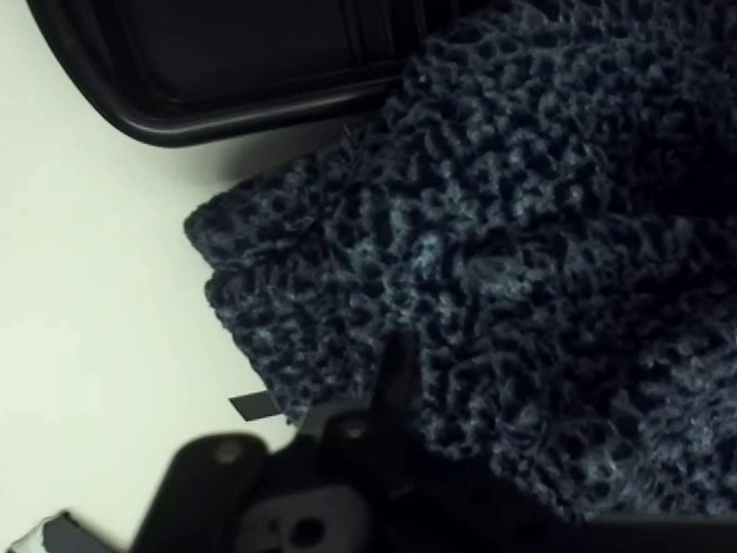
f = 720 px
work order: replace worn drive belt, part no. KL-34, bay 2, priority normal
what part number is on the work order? part no. KL-34
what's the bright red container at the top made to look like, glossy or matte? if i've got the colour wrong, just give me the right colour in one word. black
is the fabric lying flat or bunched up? it's bunched up, with folds and creases in it.
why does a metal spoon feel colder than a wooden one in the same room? metal conducts heat away from your hand faster than wood does.
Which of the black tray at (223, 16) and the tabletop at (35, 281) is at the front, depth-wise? The black tray, it seems.
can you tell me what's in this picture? a dark bluish, textured cloth lies crumpled on a pale surface beside a black tray, with a dark gripper at the bottom edge.
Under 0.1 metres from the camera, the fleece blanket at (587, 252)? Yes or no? No.
